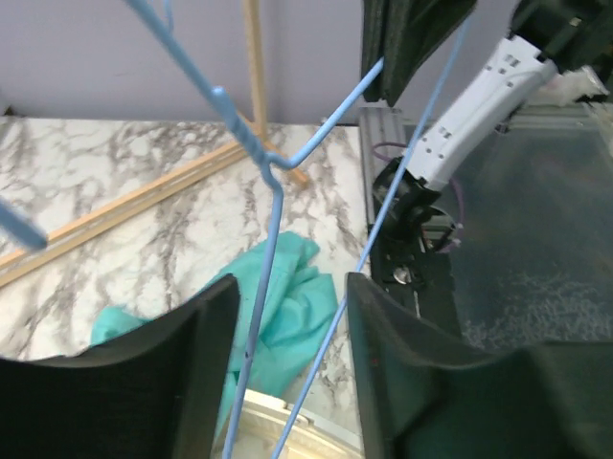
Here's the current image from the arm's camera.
the point at x=583, y=159 farther than the point at x=293, y=255 by: 22.1 cm.
sensor-to-point at x=470, y=39 distance: 65.8 cm.
the point at x=62, y=31 distance from lens: 66.2 cm.
the point at x=217, y=202 depth value: 66.3 cm.
range the point at x=217, y=202 to the point at x=293, y=255: 21.6 cm.
viewer distance to the point at x=74, y=240: 59.3 cm.
distance from the point at x=110, y=83 to the point at x=74, y=240: 35.1 cm.
the point at x=62, y=31–the point at x=470, y=39 distance: 72.5 cm.
